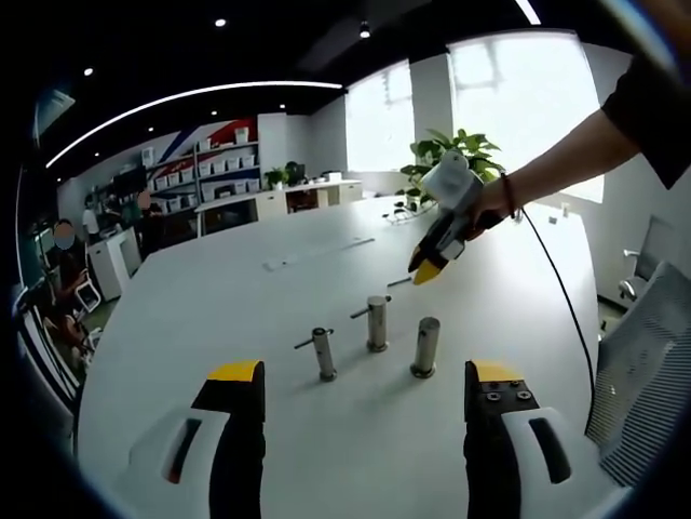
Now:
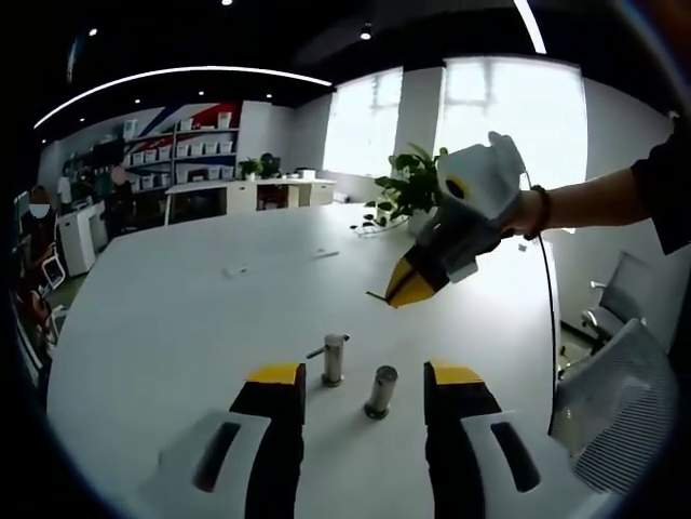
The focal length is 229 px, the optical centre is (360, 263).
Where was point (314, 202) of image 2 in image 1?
[344, 200]
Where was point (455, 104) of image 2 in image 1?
[465, 88]
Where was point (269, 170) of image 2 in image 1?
[295, 177]
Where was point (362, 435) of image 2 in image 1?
[407, 395]
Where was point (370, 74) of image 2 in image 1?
[378, 70]
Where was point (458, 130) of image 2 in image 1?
[473, 111]
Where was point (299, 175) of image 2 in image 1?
[326, 179]
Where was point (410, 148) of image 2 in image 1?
[430, 134]
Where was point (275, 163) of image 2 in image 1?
[300, 170]
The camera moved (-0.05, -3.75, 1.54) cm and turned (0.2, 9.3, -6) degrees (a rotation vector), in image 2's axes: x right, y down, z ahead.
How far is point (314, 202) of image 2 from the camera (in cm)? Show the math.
Match in image 1: (344, 200)
Lens distortion: small
With the camera's turn undone = (344, 200) rotated by (-0.2, -9.3, 6) degrees = (313, 196)
Shift in y = 196 - 202 = -6 px, too small to triangulate
Depth by eye ≈ 325.2 cm
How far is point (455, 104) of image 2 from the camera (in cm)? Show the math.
Match in image 1: (465, 88)
Lens distortion: too large to triangulate
Depth by eye ≈ 209.6 cm
